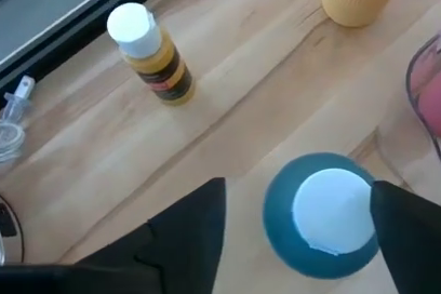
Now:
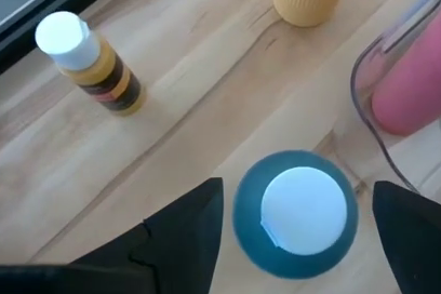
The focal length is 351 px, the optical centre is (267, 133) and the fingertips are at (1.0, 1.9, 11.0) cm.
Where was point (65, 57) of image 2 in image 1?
[131, 46]
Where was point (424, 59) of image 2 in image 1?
out of view
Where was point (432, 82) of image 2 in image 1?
out of view
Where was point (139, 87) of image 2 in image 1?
[191, 78]
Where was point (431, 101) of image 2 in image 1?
out of view
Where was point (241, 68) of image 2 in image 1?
[288, 65]
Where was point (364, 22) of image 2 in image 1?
[412, 23]
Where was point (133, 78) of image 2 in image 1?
[186, 69]
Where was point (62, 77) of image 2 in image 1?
[120, 66]
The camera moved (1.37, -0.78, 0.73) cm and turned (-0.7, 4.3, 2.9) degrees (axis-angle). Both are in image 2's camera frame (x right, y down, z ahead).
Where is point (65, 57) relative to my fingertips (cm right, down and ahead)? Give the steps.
Match in image 1: (131, 46)
Lens distortion: small
With the camera's turn undone = (131, 46) rotated by (0.7, -4.3, -2.9) degrees = (95, 46)
Disparity in x = 95 - 65 = 30 px
Pixels from centre = 95 - 267 = -172 px
Depth = (focal length × move right - pixels from centre × move ahead) / disparity = (351 × 1.37 - (-172) × 0.73) / 30 = (480.87 - (-125.56)) / 30 = 606.43 / 30 = 20.2 cm
Right of the camera ≈ -11.8 cm
Down from the camera ≈ -4.4 cm
From the fingertips = (right, down, depth) - fingertips = (-11.8, -4.4, 20.2) - (1.0, 1.9, 11.0) = (-12.8, -6.3, 9.2) cm
Between the fingers? no
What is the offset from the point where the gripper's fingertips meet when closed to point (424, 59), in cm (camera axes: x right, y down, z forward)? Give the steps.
Match in image 1: out of view, so can't triangulate
Depth by eye ≈ 19.6 cm
Right of the camera = (x - centre x) × depth / focal length = (424 - 267) × 19.6 / 351 = 8.8 cm
Down from the camera = (y - centre y) × depth / focal length = (59 - 133) × 19.6 / 351 = -4.1 cm
From the fingertips = (right, down, depth) - fingertips = (8.8, -4.1, 19.6) - (1.0, 1.9, 11.0) = (7.8, -6.0, 8.6) cm
Between the fingers? no
